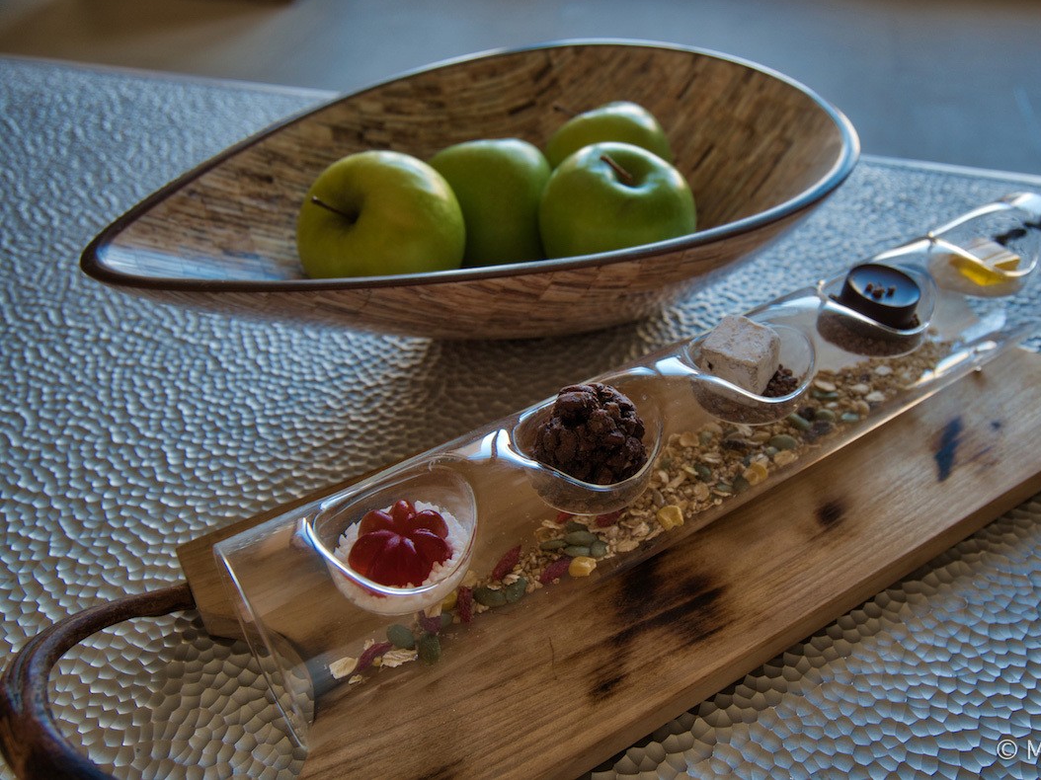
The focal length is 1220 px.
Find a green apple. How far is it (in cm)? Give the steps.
Location: (379, 218)
Edge pixels: (296, 223), (460, 214)
Size in pixels = sqrt((460 - 296)^2 + (223 - 214)^2) = 164 px
Real size ≈ 7.5 cm
Distance = focal length * real size / size in pixels = 1220 * 7.5 / 164 = 55.8 cm
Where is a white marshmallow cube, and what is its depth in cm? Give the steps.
Location: (741, 352)
Edge pixels: (704, 338), (776, 366)
Size in pixels = sqrt((776 - 704)^2 + (366 - 338)^2) = 77 px
Real size ≈ 3.2 cm
Distance = focal length * real size / size in pixels = 1220 * 3.2 / 77 = 50.7 cm
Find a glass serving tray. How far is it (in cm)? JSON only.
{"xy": [665, 496], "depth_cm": 49.2}
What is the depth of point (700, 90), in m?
0.670
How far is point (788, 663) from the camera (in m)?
0.474
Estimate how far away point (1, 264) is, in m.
0.680
